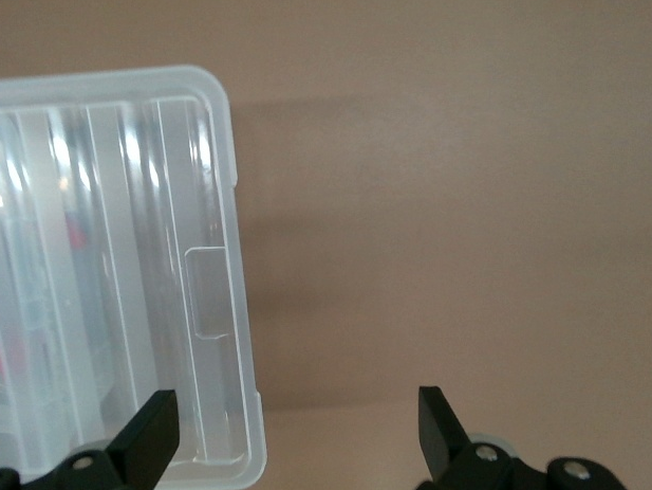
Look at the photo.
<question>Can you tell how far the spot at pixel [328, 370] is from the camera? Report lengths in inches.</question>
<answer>Somewhere near 22.2 in.</answer>
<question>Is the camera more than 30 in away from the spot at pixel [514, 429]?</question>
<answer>nope</answer>
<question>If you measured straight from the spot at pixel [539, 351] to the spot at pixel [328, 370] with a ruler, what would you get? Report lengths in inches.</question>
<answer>Close to 11.4 in.</answer>
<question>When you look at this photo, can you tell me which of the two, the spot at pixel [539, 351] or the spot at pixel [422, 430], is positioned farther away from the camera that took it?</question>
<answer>The spot at pixel [539, 351] is the more distant one.</answer>
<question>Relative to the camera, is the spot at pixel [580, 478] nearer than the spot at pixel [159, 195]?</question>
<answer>yep</answer>
